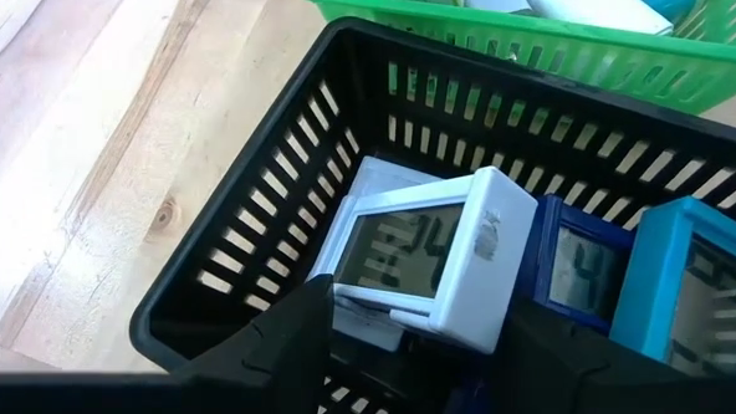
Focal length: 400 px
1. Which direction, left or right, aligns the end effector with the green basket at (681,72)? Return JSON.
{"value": "right"}
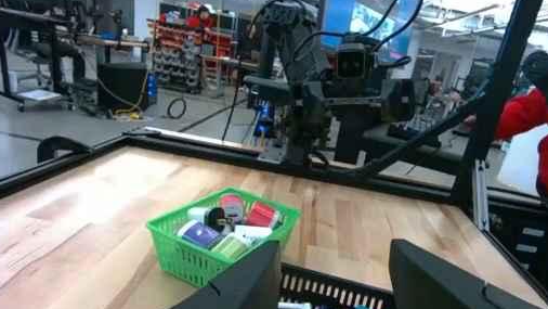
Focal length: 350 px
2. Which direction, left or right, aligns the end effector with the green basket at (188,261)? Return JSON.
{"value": "left"}
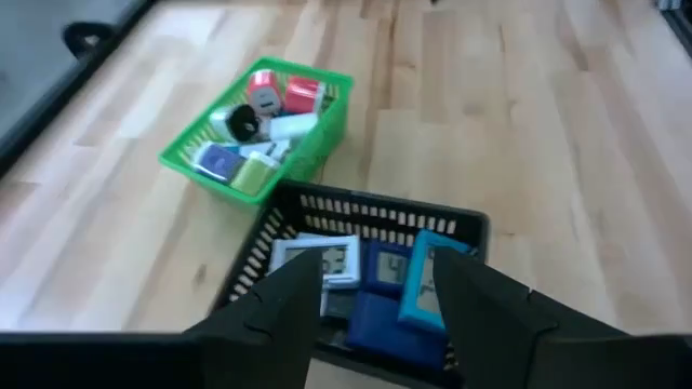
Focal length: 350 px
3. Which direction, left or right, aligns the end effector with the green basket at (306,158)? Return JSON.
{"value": "left"}
